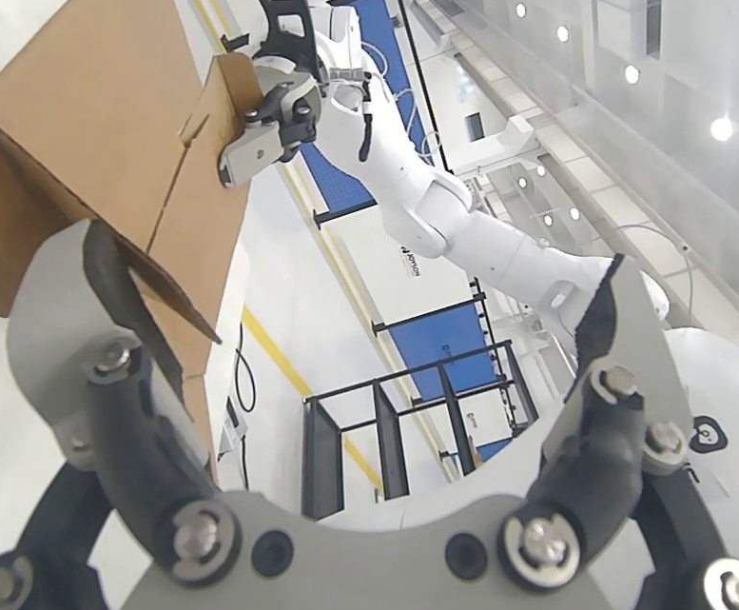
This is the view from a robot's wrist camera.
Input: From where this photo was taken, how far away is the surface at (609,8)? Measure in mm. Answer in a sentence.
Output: Relative to the camera, the surface at (609,8) sits at a depth of 4215 millimeters.
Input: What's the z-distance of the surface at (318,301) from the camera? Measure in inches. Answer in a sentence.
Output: The z-distance from the camera to the surface at (318,301) is 126.2 inches.
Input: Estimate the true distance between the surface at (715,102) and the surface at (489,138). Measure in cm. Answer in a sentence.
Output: The surface at (715,102) and the surface at (489,138) sit about 263.1 centimeters from each other.
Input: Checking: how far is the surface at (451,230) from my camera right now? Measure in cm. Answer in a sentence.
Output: The distance between the lens and the surface at (451,230) is 56.1 centimeters.
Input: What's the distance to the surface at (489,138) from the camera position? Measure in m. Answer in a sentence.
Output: The range from the camera to the surface at (489,138) is 5.733 meters.
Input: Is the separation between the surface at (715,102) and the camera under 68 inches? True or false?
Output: false
